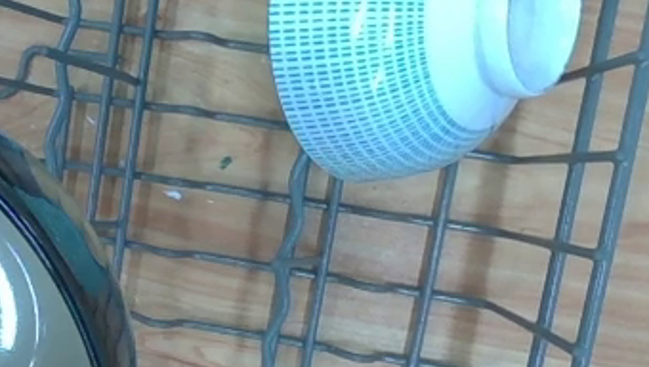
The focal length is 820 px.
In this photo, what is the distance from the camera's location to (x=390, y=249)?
34.9 centimetres

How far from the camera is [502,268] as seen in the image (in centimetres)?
35.3

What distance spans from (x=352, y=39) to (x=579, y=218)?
151 mm

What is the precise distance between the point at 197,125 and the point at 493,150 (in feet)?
0.389

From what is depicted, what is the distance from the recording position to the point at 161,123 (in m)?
0.341

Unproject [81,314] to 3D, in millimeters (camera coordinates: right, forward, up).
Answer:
(-37, 120, -20)

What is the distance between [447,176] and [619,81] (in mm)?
75

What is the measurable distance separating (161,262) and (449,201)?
4.70 inches

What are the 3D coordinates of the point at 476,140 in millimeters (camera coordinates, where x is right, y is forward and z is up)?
(47, 286, 13)

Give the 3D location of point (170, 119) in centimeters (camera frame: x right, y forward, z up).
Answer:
(-6.4, 34.2, 2.7)

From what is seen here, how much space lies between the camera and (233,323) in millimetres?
344

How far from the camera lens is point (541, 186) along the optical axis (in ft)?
1.160

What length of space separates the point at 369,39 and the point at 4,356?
0.140 metres

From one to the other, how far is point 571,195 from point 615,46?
0.292 ft

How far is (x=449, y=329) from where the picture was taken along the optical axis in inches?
13.80

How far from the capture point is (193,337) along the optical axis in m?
0.342

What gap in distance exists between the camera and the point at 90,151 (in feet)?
1.107

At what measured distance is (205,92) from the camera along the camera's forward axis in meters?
0.343
